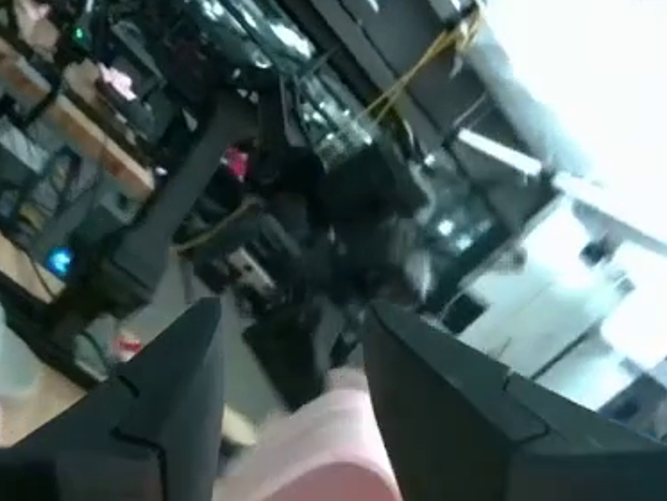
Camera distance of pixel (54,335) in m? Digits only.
0.60

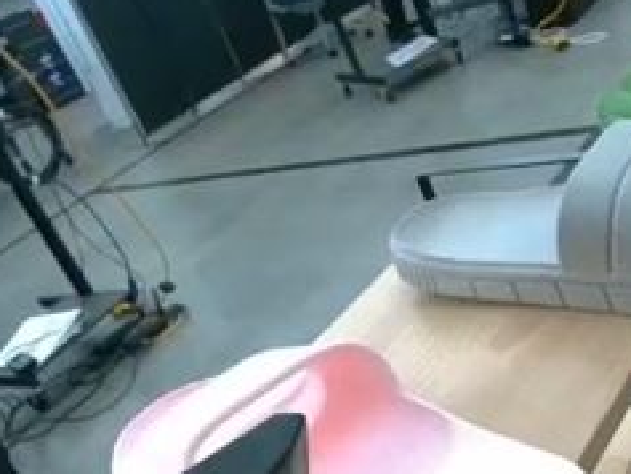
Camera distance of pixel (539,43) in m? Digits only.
4.36

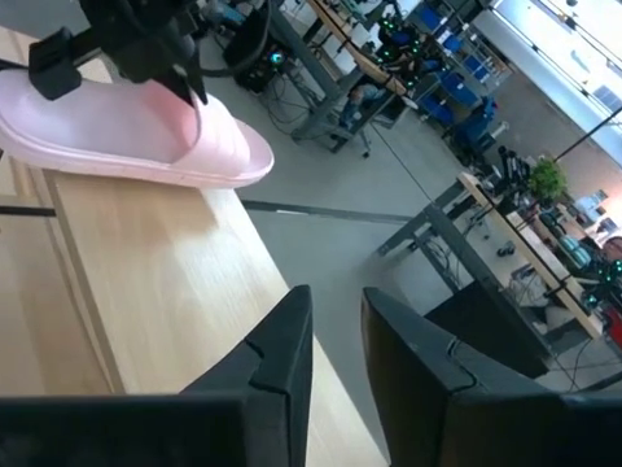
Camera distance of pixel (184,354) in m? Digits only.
0.29

